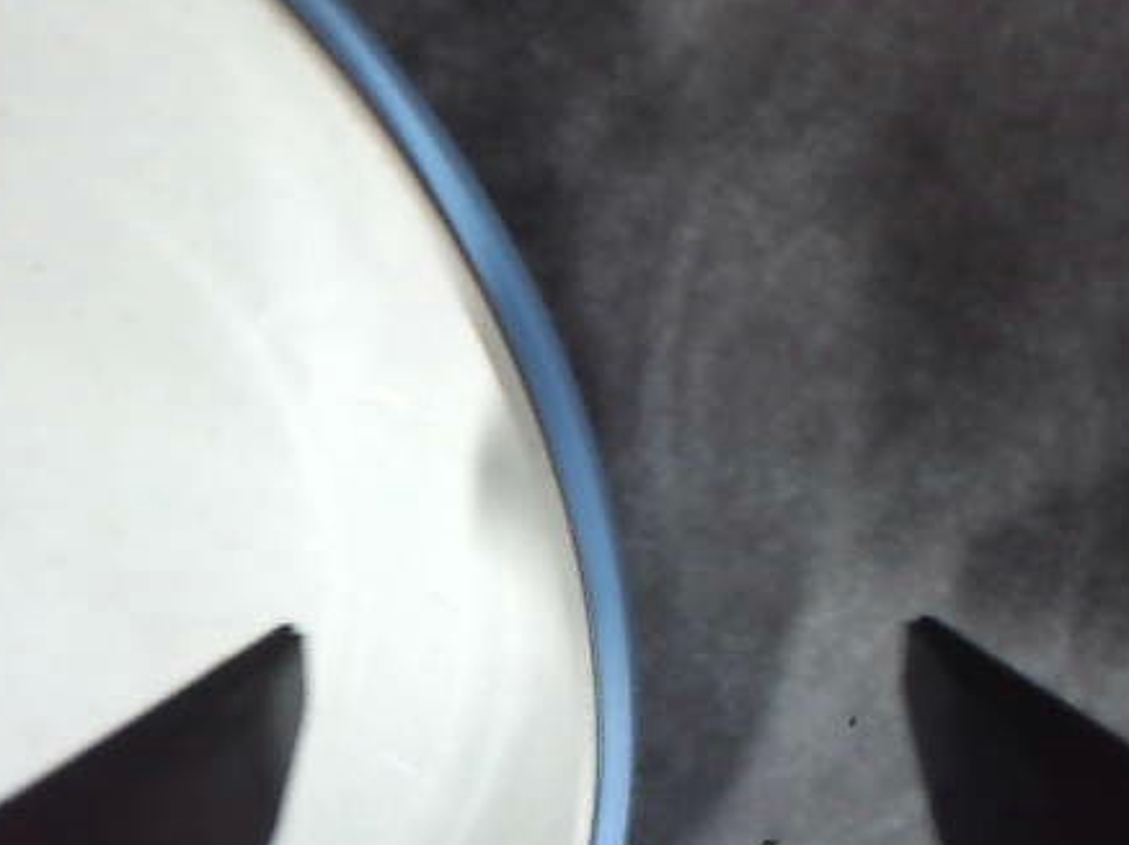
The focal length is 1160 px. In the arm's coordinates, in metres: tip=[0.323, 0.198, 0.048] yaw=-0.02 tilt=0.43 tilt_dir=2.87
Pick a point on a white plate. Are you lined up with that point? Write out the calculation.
White plate: at (91, 360)
Going straight down, the gripper lands at: (624, 649)
Error right in the picture ≈ -0.075 m
Error up in the picture ≈ 0.023 m
Picture right, in the arm's axes = (cos(yaw), sin(yaw)) = (cos(-0.02), sin(-0.02)) = (1.000, -0.020)
Picture up, in the arm's axes = (-sin(yaw), cos(yaw)) = (0.020, 1.000)
Move = error right × picture right + error up × picture up = -0.075 × (1.000, -0.020) + 0.023 × (0.020, 1.000) = (-0.075, 0.025) m
New position = tip + move = (0.323, 0.198) + (-0.075, 0.025) = (0.248, 0.223) m
Length of the move = √((-0.075)² + 0.025²) = 0.079 m
Lined up (within 0.02 m)? 0.079 ≥ 0.02, so no
